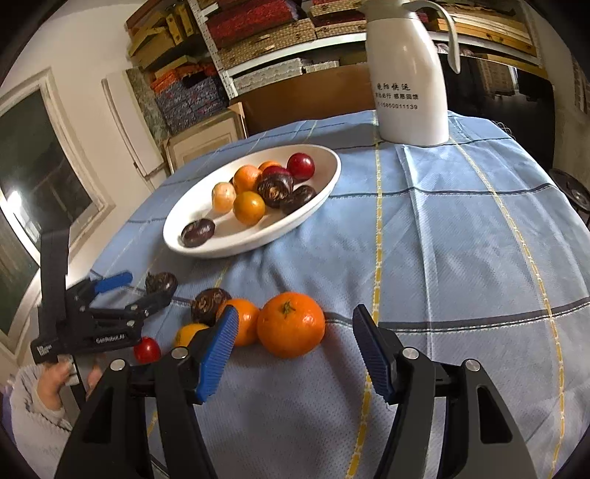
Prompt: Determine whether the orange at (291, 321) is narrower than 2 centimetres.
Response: No.

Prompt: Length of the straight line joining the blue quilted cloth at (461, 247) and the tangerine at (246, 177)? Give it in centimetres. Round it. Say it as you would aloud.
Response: Twenty-six centimetres.

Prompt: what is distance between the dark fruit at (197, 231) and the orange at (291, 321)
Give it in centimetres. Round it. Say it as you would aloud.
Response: Eighteen centimetres.

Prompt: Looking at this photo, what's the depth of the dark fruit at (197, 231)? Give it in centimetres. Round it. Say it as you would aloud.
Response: Twenty-five centimetres.

